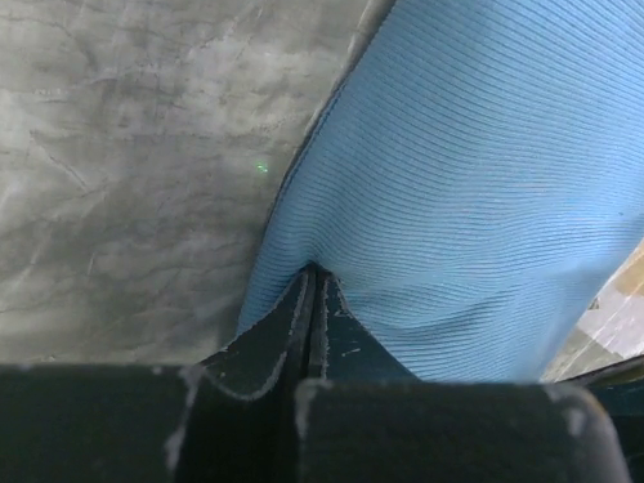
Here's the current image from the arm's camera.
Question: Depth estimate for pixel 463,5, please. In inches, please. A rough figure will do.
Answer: Roughly 5 inches from the viewpoint.

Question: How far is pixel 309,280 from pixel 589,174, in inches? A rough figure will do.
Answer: Approximately 4 inches.

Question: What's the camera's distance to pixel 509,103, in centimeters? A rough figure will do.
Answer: Looks like 14 centimeters.

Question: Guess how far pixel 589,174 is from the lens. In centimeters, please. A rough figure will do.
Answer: 18 centimeters or so.

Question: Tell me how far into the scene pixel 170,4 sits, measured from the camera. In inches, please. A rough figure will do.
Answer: I'd estimate 4 inches.

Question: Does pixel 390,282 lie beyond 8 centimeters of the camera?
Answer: yes

